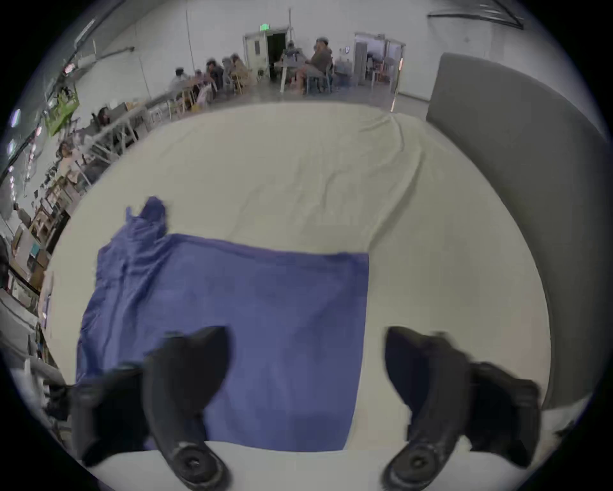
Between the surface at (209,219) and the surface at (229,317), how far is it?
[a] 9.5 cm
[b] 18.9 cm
[b]
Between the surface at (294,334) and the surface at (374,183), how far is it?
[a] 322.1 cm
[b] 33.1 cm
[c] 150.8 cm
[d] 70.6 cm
[b]
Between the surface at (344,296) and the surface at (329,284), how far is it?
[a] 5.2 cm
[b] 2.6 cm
[b]
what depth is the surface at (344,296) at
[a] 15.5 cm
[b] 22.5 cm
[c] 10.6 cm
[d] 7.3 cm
[b]
